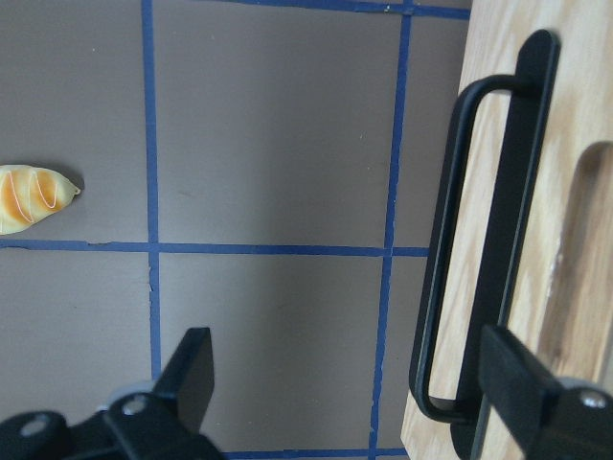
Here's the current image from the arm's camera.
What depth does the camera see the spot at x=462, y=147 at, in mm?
192mm
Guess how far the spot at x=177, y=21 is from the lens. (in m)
0.411m
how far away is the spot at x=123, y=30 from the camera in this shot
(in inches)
16.1in
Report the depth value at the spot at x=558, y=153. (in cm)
18.3cm
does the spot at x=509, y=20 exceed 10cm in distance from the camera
yes
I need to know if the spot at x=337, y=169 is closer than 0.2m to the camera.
no
